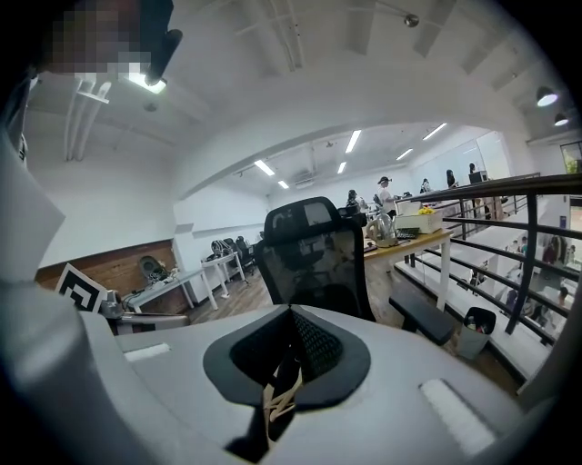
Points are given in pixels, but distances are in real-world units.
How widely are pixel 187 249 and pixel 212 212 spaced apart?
50.75 inches

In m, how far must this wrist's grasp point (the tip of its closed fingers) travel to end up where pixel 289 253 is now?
0.531

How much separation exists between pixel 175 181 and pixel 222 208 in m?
1.625

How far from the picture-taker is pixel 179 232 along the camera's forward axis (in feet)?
7.315

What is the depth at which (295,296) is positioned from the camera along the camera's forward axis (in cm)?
61.1

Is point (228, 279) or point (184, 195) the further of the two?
point (228, 279)

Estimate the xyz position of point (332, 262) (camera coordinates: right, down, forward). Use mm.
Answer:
(185, 124, 604)

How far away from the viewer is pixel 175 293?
6.494ft

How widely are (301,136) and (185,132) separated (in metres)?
2.235

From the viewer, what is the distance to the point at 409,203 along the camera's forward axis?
0.996 m

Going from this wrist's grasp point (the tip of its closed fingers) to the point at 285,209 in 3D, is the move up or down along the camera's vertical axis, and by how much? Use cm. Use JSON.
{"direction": "up", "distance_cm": 17.5}

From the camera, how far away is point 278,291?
2.042ft

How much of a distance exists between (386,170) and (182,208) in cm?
659.5

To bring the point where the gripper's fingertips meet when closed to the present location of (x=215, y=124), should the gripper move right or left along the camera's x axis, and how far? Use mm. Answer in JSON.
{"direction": "left", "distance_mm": 1288}

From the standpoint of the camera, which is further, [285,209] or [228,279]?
[228,279]

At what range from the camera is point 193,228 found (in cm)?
260.1

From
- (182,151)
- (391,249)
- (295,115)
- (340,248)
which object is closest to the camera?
(340,248)

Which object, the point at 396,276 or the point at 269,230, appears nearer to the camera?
the point at 269,230

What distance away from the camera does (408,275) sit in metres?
1.409

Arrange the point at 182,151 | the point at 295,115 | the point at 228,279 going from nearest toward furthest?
the point at 295,115 → the point at 182,151 → the point at 228,279

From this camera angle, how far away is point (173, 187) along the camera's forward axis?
7.007 feet

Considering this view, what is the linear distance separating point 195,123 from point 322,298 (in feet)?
10.456

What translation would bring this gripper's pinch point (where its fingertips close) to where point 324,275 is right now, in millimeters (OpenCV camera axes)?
(155, 130, 497)

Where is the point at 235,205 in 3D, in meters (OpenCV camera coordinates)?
(-1.859, -1.002, 4.382)

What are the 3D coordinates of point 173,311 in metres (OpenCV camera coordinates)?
(-2.116, 1.355, 1.828)

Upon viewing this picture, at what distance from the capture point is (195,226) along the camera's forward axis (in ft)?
8.784

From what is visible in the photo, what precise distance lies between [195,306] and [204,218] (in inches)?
77.35
